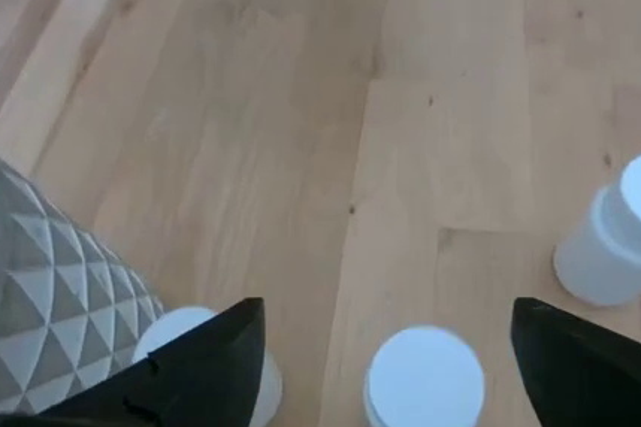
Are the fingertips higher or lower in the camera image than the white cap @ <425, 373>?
The fingertips are higher in the camera image.
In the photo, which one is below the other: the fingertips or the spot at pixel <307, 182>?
The fingertips appear below the spot at pixel <307, 182> in the photo.
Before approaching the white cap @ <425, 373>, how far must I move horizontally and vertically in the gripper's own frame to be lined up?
Move 1.7 cm right and 4.3 cm down.
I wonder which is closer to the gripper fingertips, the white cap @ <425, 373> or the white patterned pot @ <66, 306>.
The white cap is the nearer one.
